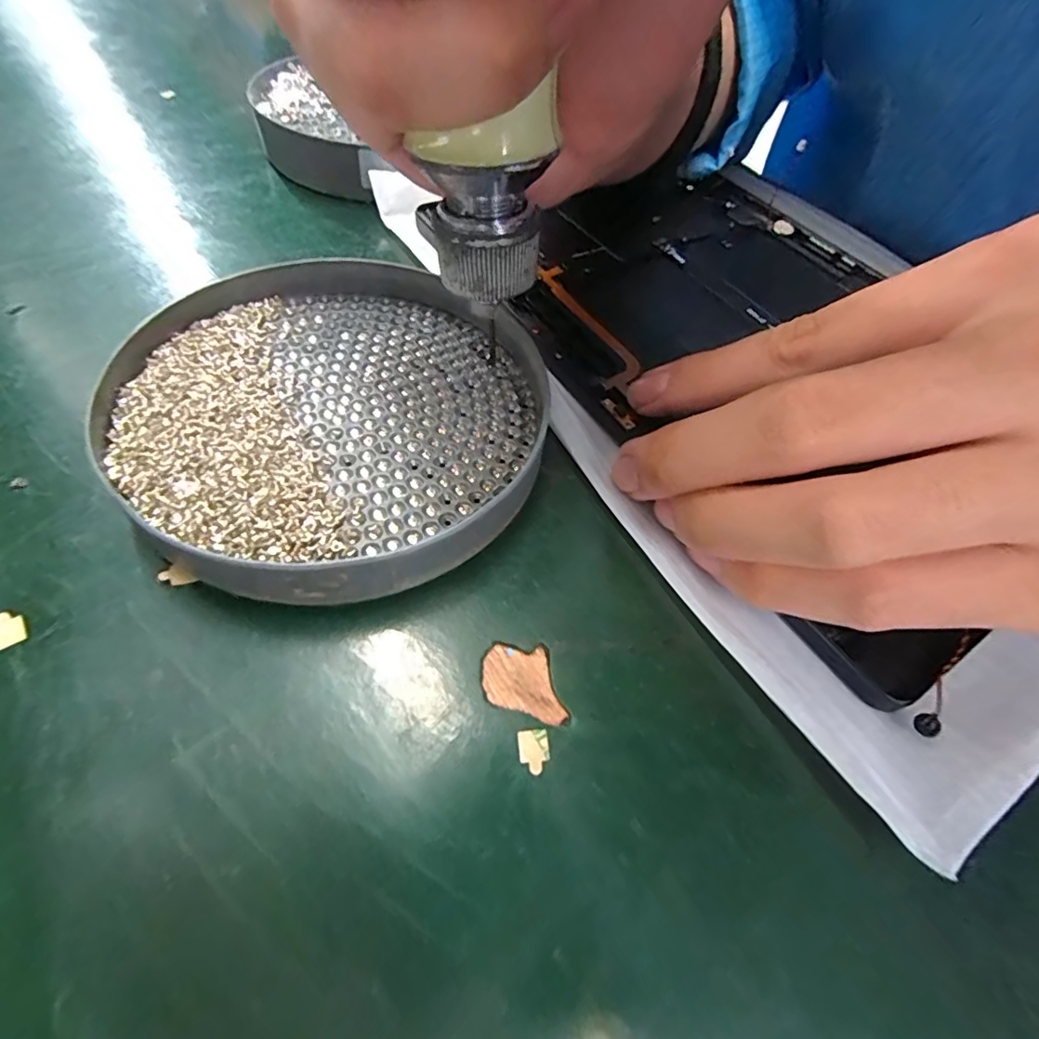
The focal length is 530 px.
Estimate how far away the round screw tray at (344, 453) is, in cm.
15.0
